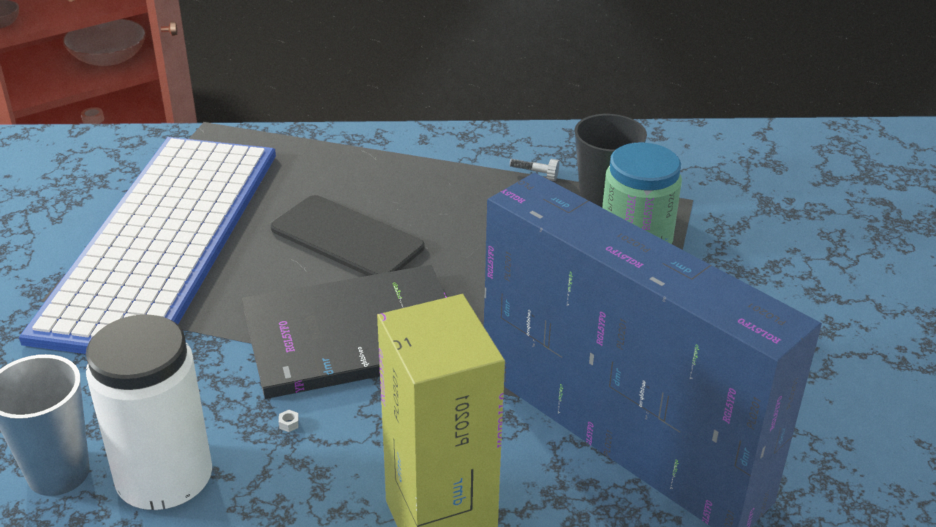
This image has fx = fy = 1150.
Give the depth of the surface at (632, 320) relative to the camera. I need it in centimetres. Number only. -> 85.7
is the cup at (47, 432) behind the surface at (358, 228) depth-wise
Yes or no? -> no
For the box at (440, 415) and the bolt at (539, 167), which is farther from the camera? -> bolt
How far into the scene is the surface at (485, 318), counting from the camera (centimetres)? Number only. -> 99.4
